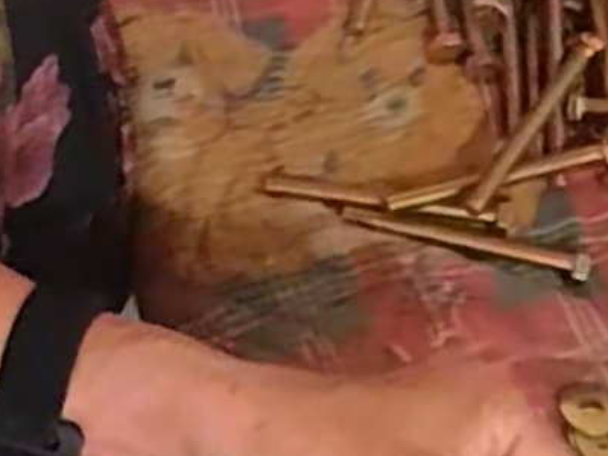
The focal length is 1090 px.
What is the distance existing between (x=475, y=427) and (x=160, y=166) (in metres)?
0.21

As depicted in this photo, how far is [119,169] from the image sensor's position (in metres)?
0.46

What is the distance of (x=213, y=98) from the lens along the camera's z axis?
0.48 meters

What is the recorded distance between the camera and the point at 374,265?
0.45m

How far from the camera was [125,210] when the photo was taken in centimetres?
46.5

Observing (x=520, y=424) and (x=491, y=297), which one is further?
(x=491, y=297)

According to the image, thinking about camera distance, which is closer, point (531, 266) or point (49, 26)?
point (49, 26)

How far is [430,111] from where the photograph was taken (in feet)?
1.64

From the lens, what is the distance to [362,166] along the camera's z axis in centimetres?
48.3

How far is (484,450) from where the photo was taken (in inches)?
12.13

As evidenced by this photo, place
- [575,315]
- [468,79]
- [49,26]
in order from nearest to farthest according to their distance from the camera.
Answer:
[49,26] < [575,315] < [468,79]

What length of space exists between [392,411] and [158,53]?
240mm

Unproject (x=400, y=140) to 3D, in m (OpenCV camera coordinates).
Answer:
(0.043, -0.039, 0.492)

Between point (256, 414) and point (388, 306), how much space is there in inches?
6.35

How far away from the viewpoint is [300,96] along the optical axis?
1.620 feet

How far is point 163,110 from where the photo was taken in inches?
18.60

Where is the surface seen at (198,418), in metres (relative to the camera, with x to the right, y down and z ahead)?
(-0.030, 0.054, 0.307)

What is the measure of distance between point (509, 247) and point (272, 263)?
103 mm

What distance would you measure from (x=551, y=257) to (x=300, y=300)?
0.354 feet

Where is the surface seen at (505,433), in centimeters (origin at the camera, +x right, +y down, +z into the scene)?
(5.7, 5.8, 30.9)

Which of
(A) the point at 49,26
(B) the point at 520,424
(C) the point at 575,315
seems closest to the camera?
(B) the point at 520,424

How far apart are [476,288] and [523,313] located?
21 millimetres

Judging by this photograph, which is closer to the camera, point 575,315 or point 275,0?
point 575,315
